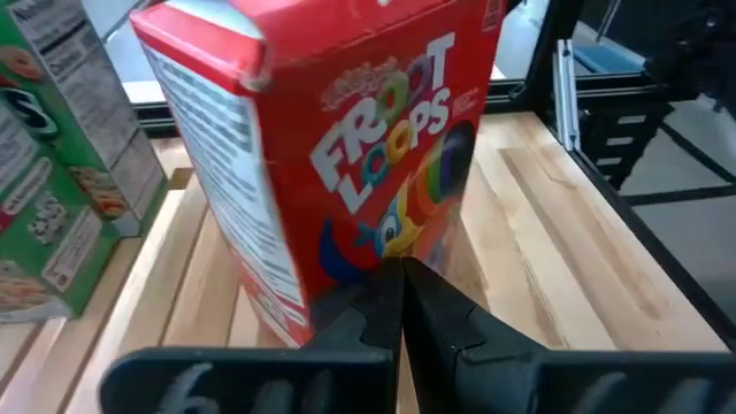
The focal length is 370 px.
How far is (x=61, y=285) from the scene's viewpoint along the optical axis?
0.14 m

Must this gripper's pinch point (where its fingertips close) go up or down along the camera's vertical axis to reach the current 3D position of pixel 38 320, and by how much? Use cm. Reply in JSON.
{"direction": "down", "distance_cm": 2.6}

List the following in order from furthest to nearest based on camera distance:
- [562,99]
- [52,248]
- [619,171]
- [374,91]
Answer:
[619,171] > [562,99] > [52,248] > [374,91]

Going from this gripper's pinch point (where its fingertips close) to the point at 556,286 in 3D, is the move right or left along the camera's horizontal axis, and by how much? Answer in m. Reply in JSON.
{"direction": "right", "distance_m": 0.170}

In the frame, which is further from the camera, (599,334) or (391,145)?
(599,334)

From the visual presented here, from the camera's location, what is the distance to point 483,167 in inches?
19.40

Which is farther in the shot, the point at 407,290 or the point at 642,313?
the point at 642,313

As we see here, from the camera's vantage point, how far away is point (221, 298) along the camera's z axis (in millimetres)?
159

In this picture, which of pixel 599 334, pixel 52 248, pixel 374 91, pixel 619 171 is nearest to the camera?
pixel 374 91

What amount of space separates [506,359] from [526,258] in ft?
1.22

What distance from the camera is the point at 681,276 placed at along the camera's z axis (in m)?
0.37

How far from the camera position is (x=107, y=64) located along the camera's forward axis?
15.7cm

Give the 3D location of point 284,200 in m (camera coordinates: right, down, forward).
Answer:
(-0.017, -0.002, 0.072)

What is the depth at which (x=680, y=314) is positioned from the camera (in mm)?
339

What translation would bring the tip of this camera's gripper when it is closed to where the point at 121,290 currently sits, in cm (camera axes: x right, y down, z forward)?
(-11.9, 1.6, 5.2)

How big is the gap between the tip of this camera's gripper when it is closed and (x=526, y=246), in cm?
32.7

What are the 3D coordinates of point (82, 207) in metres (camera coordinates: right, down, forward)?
(-0.123, -0.001, 0.157)

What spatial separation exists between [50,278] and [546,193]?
0.46 metres

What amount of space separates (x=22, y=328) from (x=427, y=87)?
184mm

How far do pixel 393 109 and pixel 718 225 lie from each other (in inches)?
76.53

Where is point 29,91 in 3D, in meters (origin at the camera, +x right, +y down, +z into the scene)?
(-0.122, -0.042, 0.131)

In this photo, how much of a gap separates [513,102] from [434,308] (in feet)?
1.88

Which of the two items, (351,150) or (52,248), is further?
(52,248)

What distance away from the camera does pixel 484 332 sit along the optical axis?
6.3cm

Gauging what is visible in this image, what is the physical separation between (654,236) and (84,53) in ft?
1.66

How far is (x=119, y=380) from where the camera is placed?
0.04 m

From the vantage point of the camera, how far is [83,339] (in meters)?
0.14
